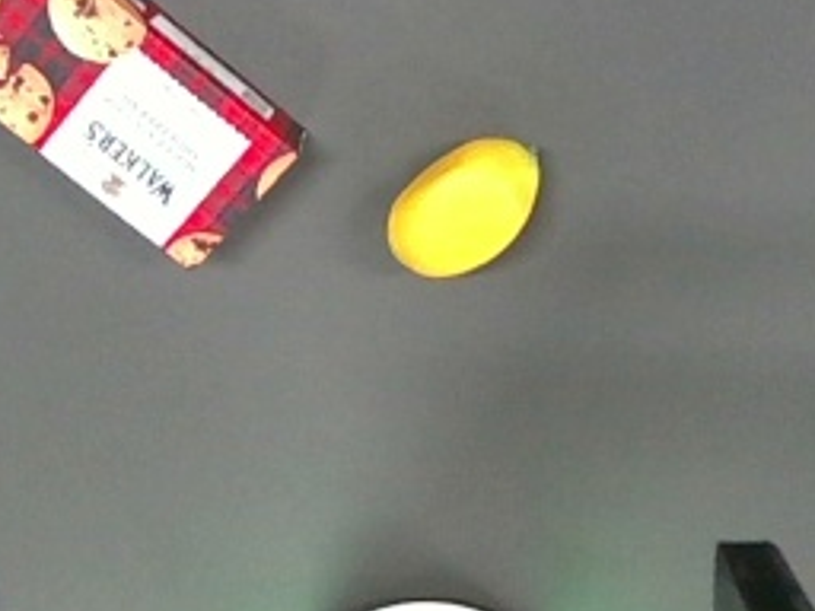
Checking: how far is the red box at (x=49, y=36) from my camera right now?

~56.2 cm.

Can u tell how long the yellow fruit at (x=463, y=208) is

~8.2 cm.

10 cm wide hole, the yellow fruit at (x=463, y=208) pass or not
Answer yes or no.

Yes.

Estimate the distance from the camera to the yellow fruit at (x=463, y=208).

~57.7 cm.

